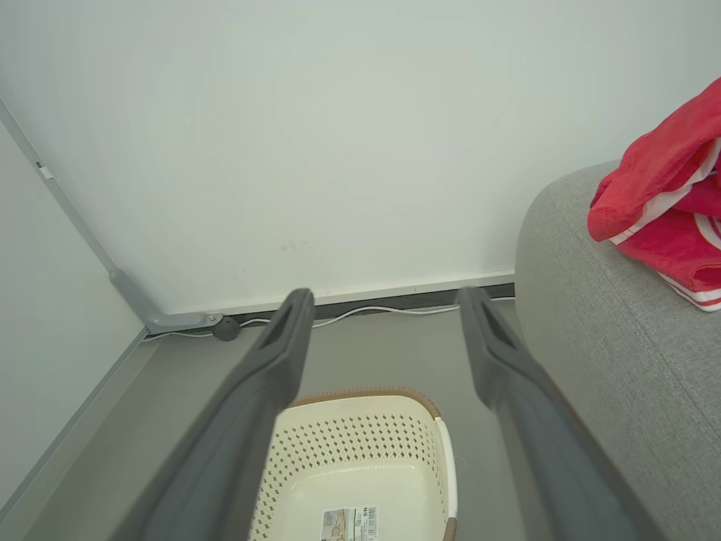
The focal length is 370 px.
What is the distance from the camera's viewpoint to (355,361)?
691 millimetres

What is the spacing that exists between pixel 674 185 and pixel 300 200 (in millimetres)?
537

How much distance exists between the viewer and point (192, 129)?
62.0 cm

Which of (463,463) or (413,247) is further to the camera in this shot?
(413,247)

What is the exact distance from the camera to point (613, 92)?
506 mm

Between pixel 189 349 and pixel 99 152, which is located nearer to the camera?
pixel 99 152

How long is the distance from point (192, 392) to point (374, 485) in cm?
41.9

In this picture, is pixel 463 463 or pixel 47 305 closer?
pixel 463 463

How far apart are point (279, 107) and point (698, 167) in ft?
1.733

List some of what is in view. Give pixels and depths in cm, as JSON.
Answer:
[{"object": "clothing", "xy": [711, 188], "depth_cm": 25.4}]

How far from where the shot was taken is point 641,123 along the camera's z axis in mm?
521

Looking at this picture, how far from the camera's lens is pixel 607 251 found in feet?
1.051

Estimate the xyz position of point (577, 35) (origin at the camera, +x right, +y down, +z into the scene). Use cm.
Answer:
(29.0, -31.3, 47.5)

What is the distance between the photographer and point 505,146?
0.572 m

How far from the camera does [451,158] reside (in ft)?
1.951

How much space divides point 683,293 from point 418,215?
17.58 inches

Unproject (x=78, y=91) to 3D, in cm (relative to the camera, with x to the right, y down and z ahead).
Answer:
(-45.7, -29.1, 60.0)

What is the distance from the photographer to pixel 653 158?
0.837ft
